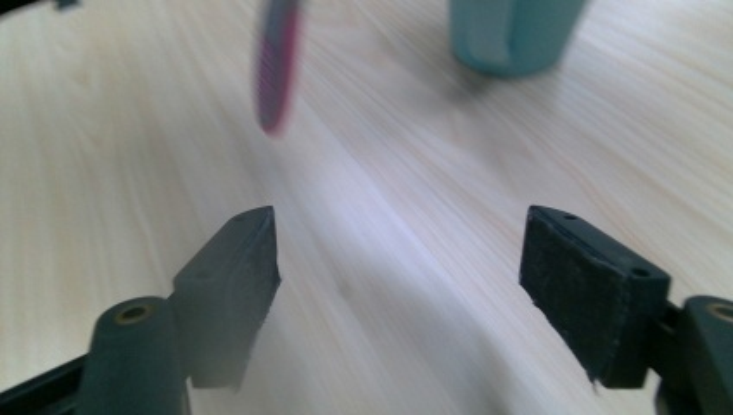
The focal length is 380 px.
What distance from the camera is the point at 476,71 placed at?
0.220 m

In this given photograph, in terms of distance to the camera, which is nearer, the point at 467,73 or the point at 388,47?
the point at 467,73

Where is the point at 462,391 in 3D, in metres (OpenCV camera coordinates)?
(0.033, 0.064, 0.130)

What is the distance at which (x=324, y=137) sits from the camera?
20.7 cm

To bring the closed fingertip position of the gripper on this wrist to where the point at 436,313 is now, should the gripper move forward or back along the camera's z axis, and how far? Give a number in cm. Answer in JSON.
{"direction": "forward", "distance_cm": 3.3}

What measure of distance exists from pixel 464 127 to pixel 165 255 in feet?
0.531

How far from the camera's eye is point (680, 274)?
0.466 feet

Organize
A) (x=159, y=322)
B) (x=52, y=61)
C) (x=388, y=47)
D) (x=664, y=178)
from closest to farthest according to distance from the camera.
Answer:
(x=159, y=322)
(x=664, y=178)
(x=388, y=47)
(x=52, y=61)

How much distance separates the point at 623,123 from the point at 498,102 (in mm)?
61

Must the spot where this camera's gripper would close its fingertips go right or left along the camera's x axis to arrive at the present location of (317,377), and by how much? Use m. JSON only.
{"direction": "left", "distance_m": 0.027}

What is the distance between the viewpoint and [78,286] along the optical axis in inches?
6.88

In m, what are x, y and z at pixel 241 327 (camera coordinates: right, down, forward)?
(-0.024, 0.024, 0.073)

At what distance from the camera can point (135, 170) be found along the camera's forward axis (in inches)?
8.43

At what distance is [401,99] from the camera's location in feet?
0.707

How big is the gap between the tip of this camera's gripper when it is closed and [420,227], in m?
0.058

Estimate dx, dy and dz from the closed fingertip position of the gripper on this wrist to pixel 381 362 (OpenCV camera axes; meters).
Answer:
(-0.003, 0.051, 0.026)

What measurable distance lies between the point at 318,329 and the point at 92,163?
17.9 cm

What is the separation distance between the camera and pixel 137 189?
0.672 feet

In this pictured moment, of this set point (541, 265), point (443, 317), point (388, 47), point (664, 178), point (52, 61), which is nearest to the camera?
point (541, 265)

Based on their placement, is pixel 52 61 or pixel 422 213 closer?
pixel 422 213

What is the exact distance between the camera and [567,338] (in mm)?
84

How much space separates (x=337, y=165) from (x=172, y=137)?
0.109 meters

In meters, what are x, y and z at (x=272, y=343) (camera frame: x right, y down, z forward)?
(-0.037, 0.054, 0.148)

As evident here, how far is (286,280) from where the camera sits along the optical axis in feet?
0.530

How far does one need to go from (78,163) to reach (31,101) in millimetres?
98

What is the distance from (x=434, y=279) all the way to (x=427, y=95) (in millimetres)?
111
